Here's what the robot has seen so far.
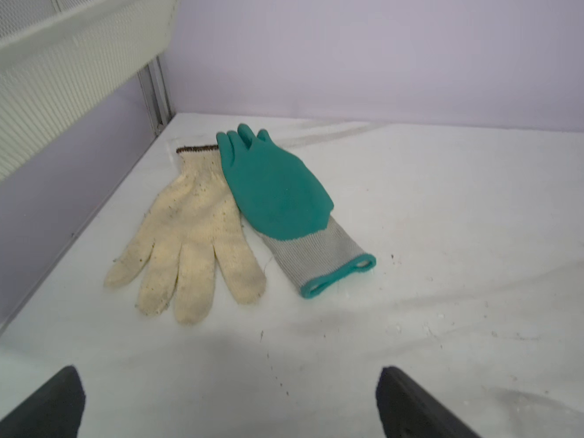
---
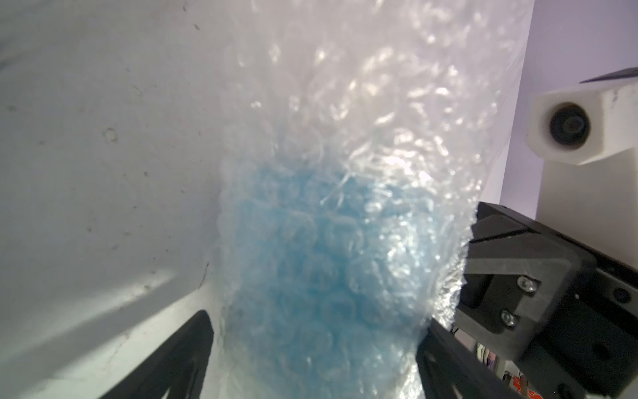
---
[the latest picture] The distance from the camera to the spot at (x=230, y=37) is 94 millimeters.
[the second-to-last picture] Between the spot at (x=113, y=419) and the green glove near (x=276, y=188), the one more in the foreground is the spot at (x=113, y=419).
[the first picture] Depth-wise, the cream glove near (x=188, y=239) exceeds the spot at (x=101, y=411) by 89 millimeters.
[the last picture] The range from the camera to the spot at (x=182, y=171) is 94 millimeters.
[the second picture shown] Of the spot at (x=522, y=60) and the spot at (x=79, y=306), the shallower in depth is the spot at (x=79, y=306).
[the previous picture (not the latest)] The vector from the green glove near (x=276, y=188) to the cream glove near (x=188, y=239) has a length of 93 millimeters.
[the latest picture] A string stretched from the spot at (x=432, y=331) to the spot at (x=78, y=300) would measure 129 millimeters.
